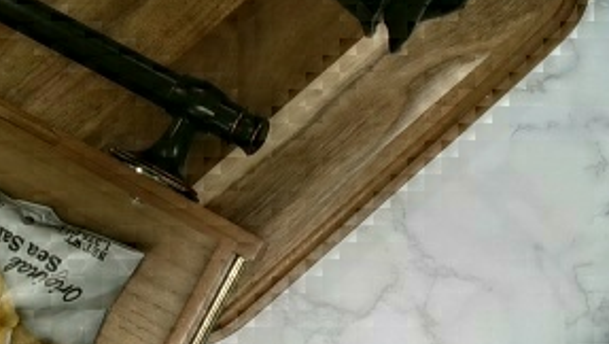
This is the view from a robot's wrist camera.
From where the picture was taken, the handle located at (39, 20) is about 14.3 in away.
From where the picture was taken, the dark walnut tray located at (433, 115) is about 17.2 in away.
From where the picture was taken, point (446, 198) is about 17.6 in away.
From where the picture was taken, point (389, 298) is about 17.3 in away.
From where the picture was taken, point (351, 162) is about 17.0 in away.
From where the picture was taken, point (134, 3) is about 17.2 in away.
